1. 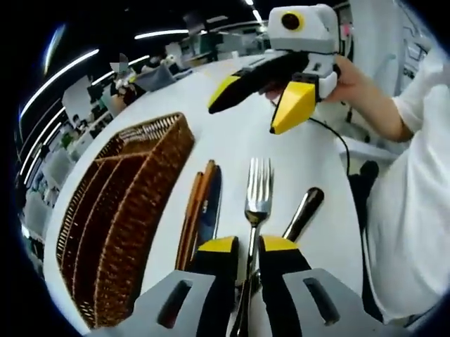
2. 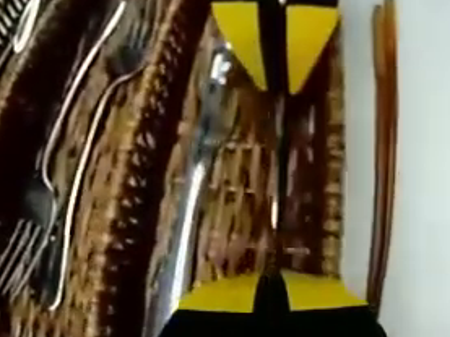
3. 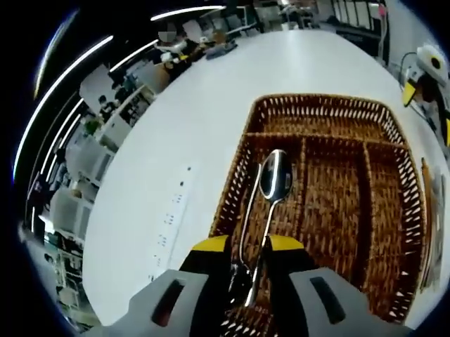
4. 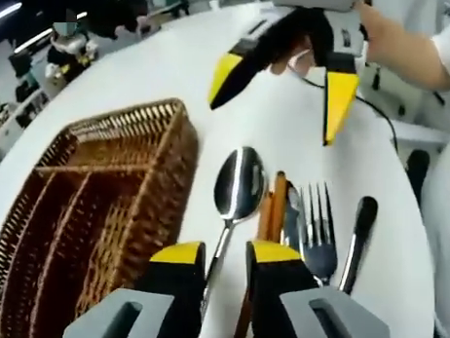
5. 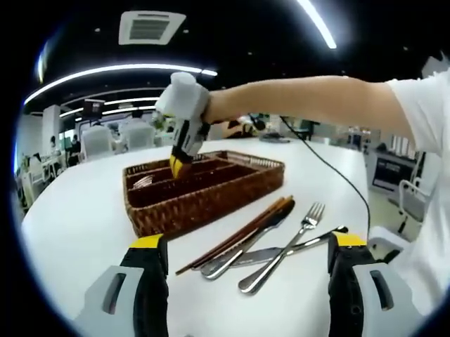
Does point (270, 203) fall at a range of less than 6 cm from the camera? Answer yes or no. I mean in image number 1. no
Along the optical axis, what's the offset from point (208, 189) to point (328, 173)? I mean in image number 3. -5.3 cm
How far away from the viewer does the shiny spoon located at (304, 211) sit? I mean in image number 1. 12.5 cm
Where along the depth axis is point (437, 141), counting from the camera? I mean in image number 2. 14.7 cm
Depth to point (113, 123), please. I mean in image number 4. 25.1 cm
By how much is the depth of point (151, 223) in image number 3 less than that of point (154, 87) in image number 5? 255.0 cm
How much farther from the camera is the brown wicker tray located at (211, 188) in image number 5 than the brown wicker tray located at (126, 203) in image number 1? 9.3 cm
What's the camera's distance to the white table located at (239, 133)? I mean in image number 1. 22.9 cm
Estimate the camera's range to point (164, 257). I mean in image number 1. 12.0 cm
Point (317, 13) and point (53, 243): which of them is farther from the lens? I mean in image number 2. point (53, 243)
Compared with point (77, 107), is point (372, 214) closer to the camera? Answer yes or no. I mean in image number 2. yes
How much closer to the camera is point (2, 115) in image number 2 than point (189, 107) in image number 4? 12.9 cm
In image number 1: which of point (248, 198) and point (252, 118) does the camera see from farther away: point (252, 118)
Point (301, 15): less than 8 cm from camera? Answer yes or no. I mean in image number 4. no
